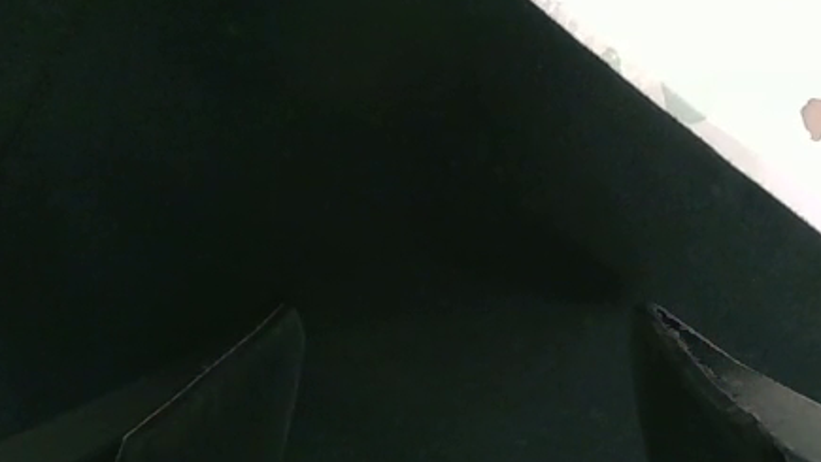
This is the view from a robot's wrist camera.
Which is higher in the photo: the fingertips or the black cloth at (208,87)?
The black cloth at (208,87)
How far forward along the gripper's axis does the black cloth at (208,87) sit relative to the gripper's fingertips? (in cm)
Approximately 1.8 cm
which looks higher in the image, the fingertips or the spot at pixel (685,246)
The spot at pixel (685,246)
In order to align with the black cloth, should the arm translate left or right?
Left
